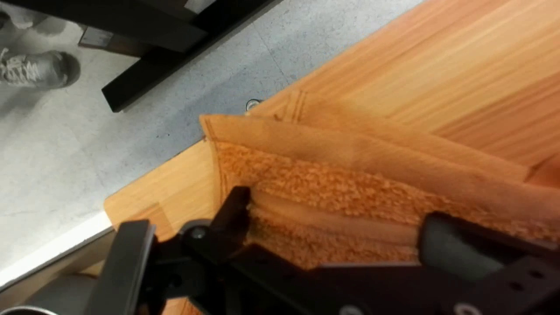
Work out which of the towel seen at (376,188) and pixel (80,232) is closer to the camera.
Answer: The towel seen at (376,188).
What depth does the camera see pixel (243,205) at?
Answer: 0.133m.
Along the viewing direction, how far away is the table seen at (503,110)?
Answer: 0.116m.
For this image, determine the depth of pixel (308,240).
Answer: 0.135m.
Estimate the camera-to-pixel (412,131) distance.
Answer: 0.126m.
